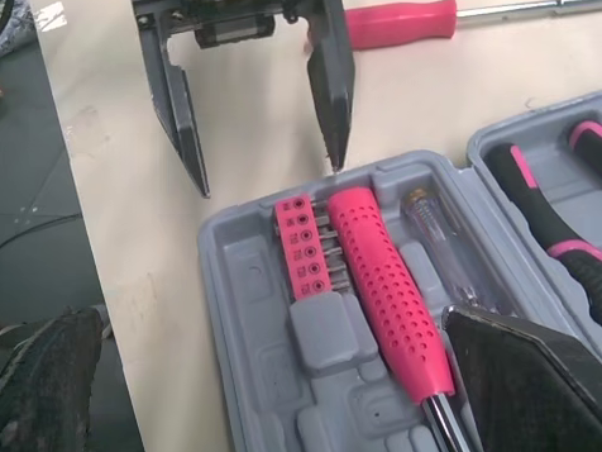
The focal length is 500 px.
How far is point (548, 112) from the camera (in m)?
0.231
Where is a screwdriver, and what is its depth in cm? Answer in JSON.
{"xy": [396, 312], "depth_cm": 19.5}
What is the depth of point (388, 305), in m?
0.197
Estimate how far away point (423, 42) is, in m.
0.315
